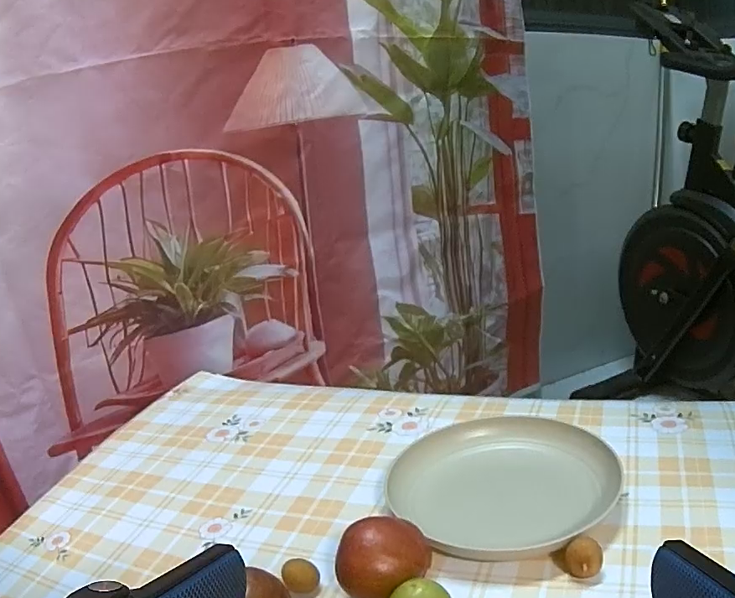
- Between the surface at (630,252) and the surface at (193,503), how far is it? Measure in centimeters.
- Estimated: 137.6 cm.
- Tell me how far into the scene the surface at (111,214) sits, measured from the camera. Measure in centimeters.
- Its depth is about 80.1 cm.
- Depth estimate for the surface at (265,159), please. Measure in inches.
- It's 35.9 in away.
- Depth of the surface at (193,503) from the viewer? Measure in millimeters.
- 559 mm.
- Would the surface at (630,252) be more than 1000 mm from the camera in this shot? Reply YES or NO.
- YES
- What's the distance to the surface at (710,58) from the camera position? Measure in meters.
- About 1.088 m from the camera.
